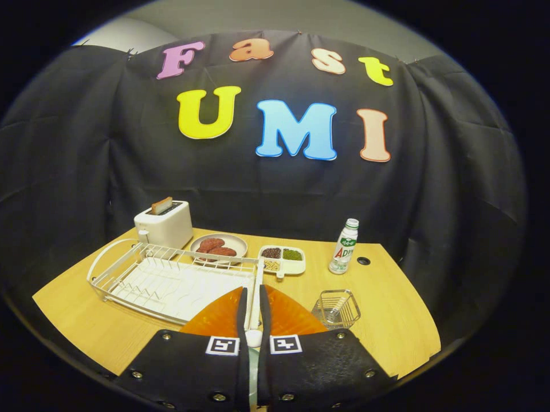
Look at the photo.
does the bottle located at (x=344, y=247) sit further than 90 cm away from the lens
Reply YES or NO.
NO

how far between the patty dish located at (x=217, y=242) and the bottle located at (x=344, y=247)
around 43.0 cm

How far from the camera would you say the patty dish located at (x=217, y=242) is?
around 63.9 cm

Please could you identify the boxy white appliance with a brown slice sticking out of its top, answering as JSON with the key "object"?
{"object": "toaster"}

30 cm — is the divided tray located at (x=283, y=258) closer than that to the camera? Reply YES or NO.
NO

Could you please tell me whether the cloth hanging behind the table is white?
No, it's black.

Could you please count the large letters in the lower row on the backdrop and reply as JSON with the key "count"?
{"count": 3}

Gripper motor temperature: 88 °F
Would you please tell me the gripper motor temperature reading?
The gripper motor temperature reading is 88 °F.

